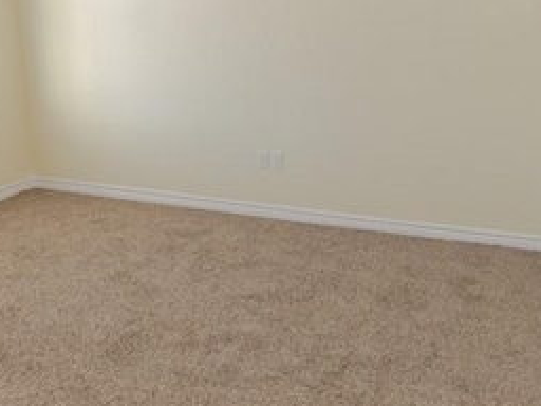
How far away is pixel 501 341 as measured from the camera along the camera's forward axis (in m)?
2.42

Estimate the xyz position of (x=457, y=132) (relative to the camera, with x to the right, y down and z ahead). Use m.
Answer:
(1.04, -0.39, 3.16)

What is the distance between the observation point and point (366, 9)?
10.2 ft

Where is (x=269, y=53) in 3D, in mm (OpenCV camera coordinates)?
(4, -883, 3450)

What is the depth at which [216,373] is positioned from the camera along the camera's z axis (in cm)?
239

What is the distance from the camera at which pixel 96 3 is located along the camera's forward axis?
383cm

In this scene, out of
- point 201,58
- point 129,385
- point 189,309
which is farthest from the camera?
point 201,58

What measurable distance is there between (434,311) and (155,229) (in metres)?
1.78

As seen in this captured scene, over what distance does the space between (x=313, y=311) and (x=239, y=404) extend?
25.2 inches

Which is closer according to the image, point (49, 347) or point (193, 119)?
point (49, 347)

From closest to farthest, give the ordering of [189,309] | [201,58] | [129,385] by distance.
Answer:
[129,385], [189,309], [201,58]

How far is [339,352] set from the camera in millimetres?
2445

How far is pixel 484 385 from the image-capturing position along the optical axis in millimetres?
2180

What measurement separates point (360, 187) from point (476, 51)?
104cm

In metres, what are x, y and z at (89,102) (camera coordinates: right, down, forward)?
(-1.17, -0.69, 4.12)

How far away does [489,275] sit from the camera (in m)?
2.93

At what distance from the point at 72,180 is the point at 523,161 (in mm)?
3011

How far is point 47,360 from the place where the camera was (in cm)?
255

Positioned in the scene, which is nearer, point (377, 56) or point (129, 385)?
point (129, 385)

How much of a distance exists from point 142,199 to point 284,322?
1831 millimetres

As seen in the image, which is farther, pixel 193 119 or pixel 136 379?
pixel 193 119

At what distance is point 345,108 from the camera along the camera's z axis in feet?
11.1

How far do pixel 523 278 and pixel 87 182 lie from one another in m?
2.93
